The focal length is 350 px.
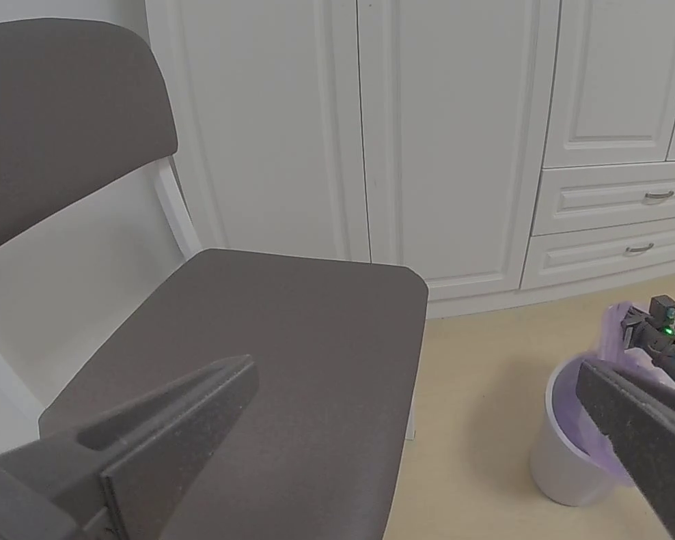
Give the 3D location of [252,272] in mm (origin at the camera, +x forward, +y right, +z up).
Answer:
(510, -120, -6)

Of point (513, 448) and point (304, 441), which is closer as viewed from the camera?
point (304, 441)

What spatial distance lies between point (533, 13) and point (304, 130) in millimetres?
505

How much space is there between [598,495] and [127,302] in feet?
3.513

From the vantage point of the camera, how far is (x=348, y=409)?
32.7 cm

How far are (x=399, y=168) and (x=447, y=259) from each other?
10.89 inches

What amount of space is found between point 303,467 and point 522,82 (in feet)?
2.334

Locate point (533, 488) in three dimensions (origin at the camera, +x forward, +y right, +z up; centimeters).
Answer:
(58.1, 34.7, -44.5)

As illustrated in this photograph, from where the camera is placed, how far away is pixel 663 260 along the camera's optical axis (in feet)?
2.776

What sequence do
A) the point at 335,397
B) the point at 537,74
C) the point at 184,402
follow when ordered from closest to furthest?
1. the point at 184,402
2. the point at 335,397
3. the point at 537,74

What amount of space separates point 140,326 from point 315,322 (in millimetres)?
222

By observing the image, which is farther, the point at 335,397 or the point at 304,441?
the point at 335,397

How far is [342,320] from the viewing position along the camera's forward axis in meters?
0.420

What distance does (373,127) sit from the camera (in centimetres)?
64.4

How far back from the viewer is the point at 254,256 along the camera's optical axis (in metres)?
0.544

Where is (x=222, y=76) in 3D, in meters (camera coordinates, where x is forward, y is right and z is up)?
(0.594, -0.229, 0.346)

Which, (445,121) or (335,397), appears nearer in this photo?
(335,397)

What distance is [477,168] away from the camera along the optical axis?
68.7cm

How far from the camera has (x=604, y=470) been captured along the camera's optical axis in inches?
15.08

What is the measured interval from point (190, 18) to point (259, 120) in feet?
0.765

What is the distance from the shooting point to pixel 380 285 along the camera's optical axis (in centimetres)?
46.5

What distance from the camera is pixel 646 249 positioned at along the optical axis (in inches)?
31.61

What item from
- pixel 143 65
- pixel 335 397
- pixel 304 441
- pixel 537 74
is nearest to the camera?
pixel 304 441
